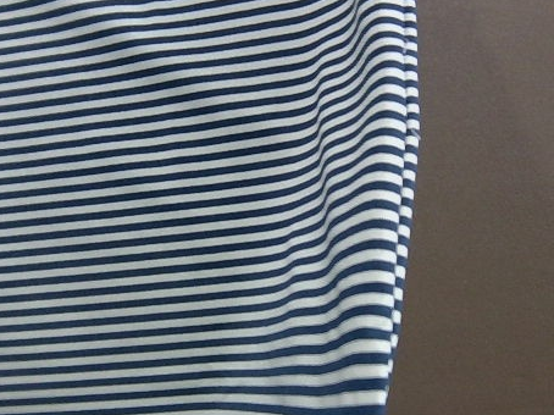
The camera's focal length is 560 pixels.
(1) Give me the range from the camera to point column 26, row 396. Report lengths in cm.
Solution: about 21 centimetres
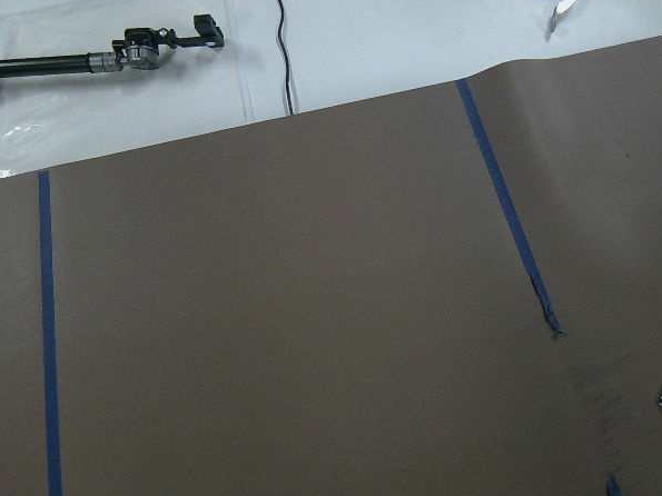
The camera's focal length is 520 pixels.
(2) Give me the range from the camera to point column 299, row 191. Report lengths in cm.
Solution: about 47 centimetres
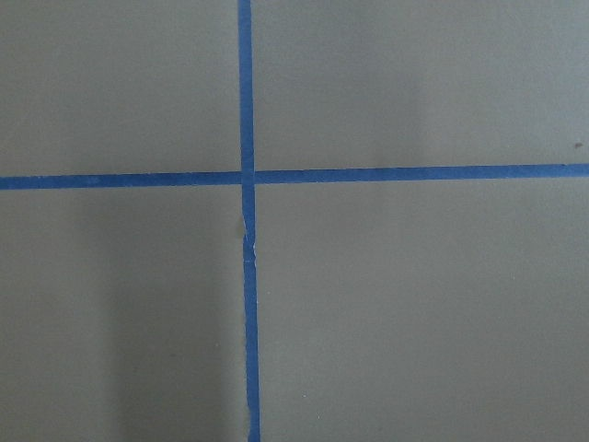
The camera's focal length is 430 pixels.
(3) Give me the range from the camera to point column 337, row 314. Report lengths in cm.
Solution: about 34 centimetres
